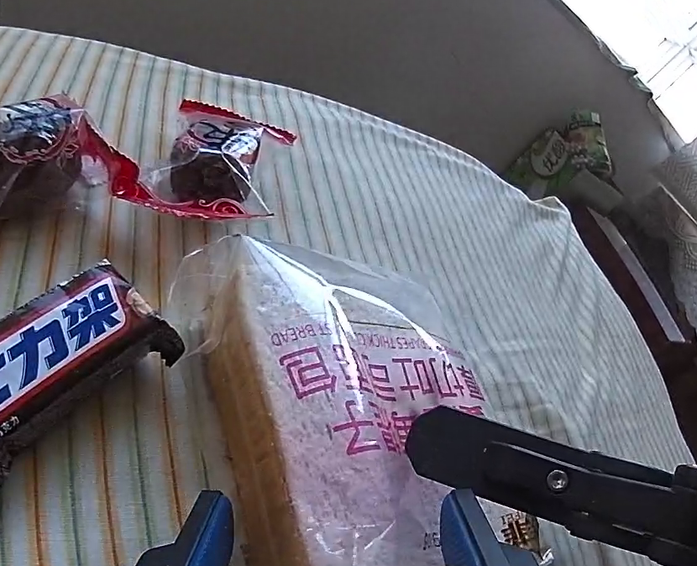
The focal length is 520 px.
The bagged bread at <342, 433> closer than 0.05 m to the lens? No
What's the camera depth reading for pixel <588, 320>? Approximately 0.335 m
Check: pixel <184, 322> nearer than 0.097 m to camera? No
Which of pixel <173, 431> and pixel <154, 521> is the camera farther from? Pixel <173, 431>
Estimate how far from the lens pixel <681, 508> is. Approximately 0.069 m
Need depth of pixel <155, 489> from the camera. Approximately 0.119 m
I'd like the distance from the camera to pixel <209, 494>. Approximately 0.103 m
